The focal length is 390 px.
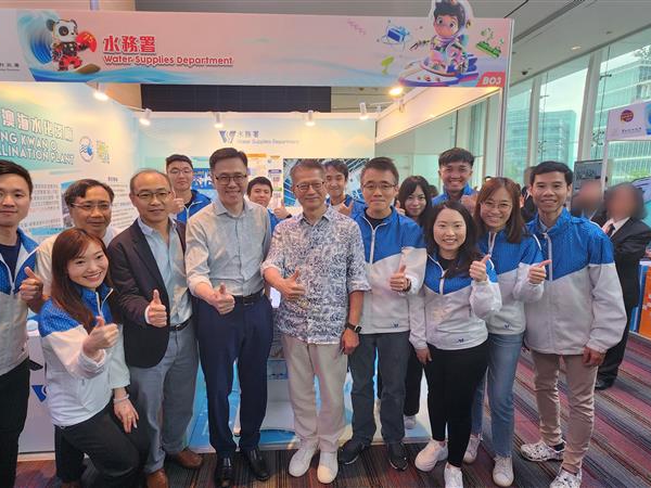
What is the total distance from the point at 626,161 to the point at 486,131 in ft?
8.80

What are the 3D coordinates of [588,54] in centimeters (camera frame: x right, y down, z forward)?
(504, -366, 791)

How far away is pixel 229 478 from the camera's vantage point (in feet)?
6.63

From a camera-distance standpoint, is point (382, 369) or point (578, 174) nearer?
point (382, 369)

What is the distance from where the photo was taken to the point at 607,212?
3.82m

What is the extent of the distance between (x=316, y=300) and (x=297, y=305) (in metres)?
0.10

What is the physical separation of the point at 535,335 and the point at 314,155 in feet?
14.2

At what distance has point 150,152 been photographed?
544 cm

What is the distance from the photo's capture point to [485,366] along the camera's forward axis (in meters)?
1.95

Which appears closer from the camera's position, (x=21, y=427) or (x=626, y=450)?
(x=21, y=427)

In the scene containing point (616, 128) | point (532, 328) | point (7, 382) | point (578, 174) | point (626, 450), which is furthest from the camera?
point (578, 174)

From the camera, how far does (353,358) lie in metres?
2.14

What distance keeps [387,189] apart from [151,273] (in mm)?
1229

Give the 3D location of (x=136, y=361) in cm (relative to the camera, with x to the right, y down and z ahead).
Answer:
(-88, 55, 173)

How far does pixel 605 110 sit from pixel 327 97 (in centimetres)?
515

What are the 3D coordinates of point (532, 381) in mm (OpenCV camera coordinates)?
(1733, 1164, 3427)

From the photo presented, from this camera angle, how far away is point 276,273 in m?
1.84

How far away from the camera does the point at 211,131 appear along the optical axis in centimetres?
542

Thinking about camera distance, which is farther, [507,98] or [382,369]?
[507,98]

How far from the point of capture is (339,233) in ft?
6.36

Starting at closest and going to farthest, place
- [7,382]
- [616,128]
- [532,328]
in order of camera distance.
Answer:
[7,382] < [532,328] < [616,128]

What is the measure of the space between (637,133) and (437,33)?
360 cm

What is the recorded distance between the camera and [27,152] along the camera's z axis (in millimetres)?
2977
